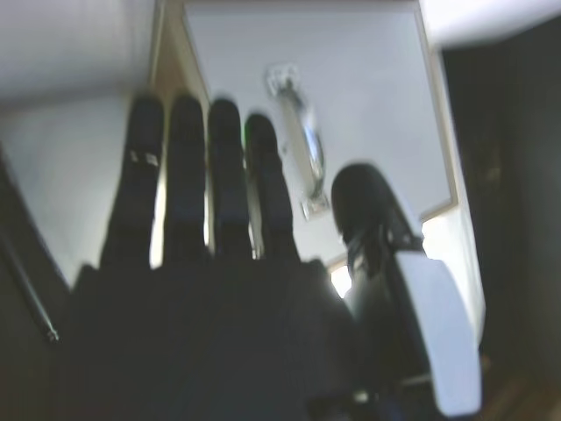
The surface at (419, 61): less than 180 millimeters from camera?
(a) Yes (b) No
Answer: b
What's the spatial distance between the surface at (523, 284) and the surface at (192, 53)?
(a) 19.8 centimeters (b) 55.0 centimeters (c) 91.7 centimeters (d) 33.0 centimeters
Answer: c
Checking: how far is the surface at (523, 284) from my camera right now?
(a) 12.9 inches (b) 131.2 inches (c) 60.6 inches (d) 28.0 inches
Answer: d
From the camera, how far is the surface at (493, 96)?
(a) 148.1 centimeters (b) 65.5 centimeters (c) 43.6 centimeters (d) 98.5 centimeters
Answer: b
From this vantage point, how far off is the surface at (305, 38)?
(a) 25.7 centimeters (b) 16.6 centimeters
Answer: a
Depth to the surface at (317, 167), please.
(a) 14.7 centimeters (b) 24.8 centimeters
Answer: b
